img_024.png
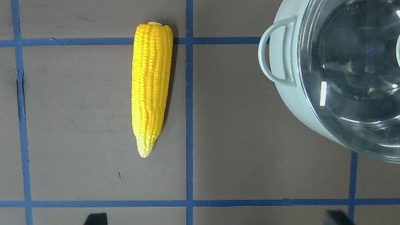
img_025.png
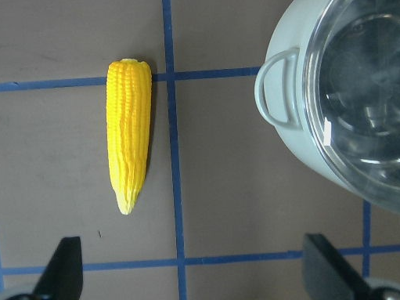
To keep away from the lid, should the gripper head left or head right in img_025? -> left
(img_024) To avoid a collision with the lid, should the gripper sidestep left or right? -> left
